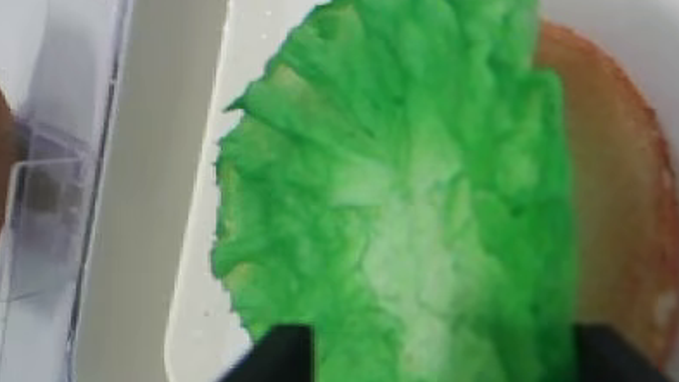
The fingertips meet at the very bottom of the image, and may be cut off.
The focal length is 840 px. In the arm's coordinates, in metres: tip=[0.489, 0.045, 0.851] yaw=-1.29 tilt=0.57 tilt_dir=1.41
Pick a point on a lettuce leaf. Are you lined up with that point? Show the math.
Lettuce leaf: pixel (396, 180)
Where the gripper would land: (439, 379)
Offset right in the picture ≈ -0.007 m
Offset up in the picture ≈ 0.028 m
Picture right, in the arm's axes = (cos(yaw), sin(yaw)) = (cos(-1.29), sin(-1.29)) = (0.277, -0.961)
Picture up, in the arm's axes = (-sin(yaw), cos(yaw)) = (0.961, 0.277)
Move = offset right × picture right + offset up × picture up = -0.007 × (0.277, -0.961) + 0.028 × (0.961, 0.277) = (0.025, 0.014) m
Target = tip + move = (0.489, 0.045) + (0.025, 0.014) = (0.514, 0.059) m
Distance to move = √(0.025² + 0.014²) = 0.029 m
Lined up (within 0.02 m)? 0.029 ≥ 0.02, so no
